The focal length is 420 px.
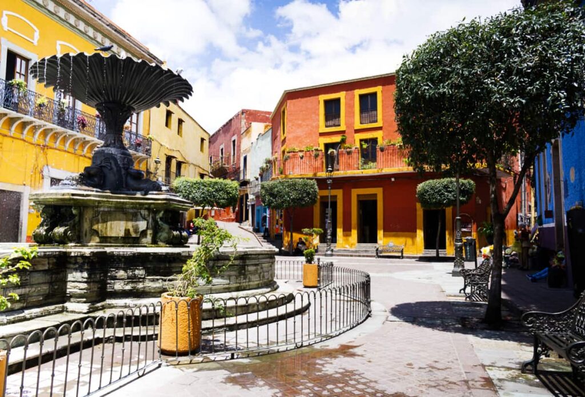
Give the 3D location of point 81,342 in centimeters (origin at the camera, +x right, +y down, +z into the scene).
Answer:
(-182, 124, 364)

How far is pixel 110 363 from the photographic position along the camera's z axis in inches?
185

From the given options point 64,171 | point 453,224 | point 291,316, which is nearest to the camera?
point 291,316

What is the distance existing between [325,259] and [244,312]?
15194 millimetres

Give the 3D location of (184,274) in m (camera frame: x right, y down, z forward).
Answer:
(-1.33, 0.94, 5.21)

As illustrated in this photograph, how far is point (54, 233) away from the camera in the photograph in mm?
6422

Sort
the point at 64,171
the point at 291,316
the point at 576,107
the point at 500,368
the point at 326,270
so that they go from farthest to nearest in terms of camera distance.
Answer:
the point at 64,171
the point at 326,270
the point at 291,316
the point at 576,107
the point at 500,368

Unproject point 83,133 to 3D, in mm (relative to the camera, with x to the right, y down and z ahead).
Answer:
(-9483, -2945, 19203)

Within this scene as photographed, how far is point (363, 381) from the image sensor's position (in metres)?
4.31

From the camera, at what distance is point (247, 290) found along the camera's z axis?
7.55 metres

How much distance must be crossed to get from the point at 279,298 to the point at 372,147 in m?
20.3

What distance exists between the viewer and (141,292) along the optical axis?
6375mm

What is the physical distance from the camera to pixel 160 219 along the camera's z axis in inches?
286

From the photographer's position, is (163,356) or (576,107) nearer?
(163,356)

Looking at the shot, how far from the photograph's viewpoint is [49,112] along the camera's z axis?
1748 centimetres

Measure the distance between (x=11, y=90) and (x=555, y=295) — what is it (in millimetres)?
18830

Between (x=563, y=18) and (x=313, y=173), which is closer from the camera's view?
(x=563, y=18)

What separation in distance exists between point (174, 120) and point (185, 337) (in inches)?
1072

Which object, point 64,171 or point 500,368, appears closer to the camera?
point 500,368

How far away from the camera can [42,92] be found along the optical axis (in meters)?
17.8

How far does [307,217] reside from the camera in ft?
90.0

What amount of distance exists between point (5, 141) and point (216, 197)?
11.4 meters

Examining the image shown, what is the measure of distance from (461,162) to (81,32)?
19466 millimetres
